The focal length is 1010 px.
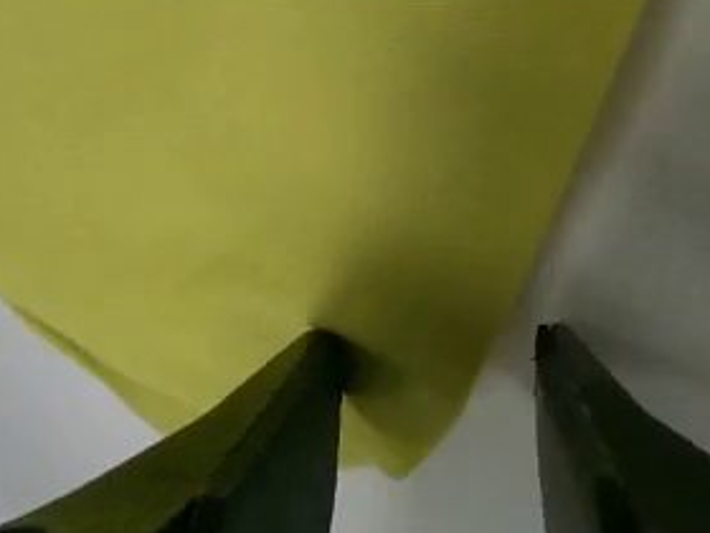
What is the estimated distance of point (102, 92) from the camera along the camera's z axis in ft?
0.583

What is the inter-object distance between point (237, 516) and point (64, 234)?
0.385 ft

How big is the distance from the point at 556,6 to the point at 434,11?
16mm

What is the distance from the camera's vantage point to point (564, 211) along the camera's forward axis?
135 mm

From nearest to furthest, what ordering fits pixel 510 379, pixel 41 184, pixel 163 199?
1. pixel 510 379
2. pixel 163 199
3. pixel 41 184

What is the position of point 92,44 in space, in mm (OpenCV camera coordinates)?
(-45, -38, 176)

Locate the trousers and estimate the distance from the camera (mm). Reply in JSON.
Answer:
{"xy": [394, 417], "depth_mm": 164}

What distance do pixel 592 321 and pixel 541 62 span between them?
0.038 meters

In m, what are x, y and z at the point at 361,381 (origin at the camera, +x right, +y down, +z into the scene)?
(0.001, 0.018, 0.162)

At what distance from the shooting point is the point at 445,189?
0.452ft

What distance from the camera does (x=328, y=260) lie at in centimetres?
15.3

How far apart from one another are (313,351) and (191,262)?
4.4 centimetres

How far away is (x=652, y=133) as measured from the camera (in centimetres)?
12.6

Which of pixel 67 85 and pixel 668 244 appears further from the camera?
pixel 67 85

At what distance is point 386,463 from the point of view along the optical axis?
17.4 cm

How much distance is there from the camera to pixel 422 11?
0.129 metres

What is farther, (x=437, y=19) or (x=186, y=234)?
(x=186, y=234)

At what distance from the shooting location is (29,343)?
0.250m
